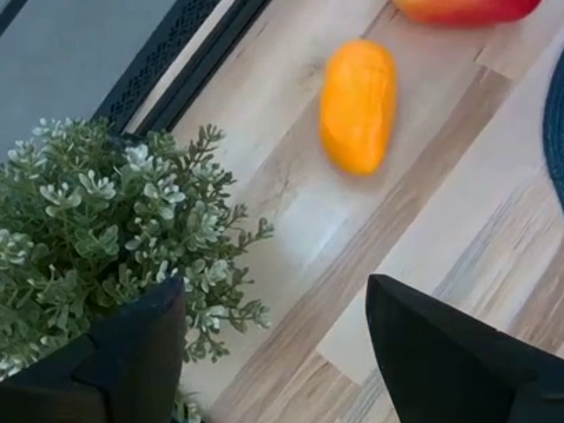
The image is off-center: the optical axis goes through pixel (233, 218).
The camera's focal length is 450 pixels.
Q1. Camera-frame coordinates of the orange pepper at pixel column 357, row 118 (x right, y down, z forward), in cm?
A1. (9.3, -7.6, 33.8)

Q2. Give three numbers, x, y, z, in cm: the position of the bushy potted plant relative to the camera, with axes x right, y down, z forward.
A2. (-6.4, -0.1, 22.3)

